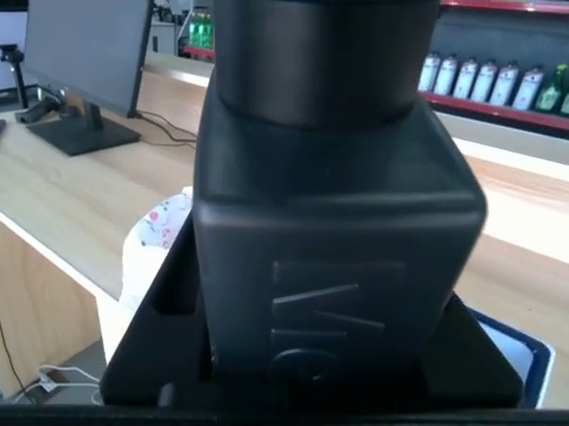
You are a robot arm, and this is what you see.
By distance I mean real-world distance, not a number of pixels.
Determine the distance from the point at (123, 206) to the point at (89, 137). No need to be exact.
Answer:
approx. 32 centimeters
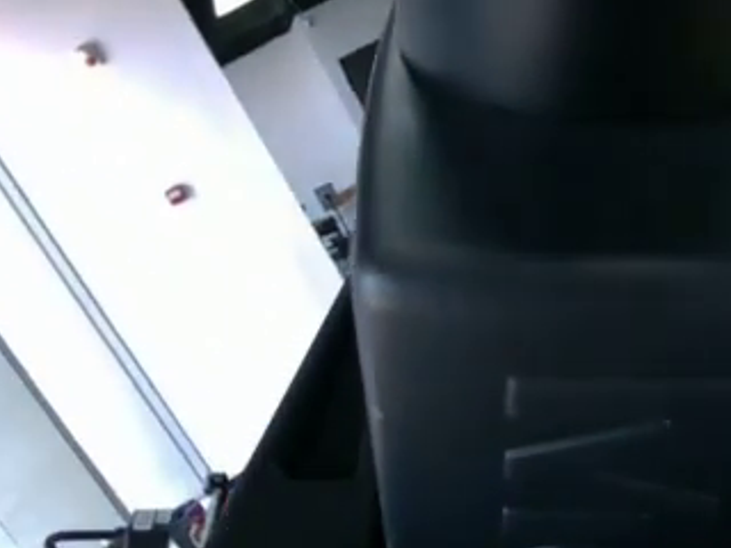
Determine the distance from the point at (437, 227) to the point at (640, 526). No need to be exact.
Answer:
approx. 3 centimeters
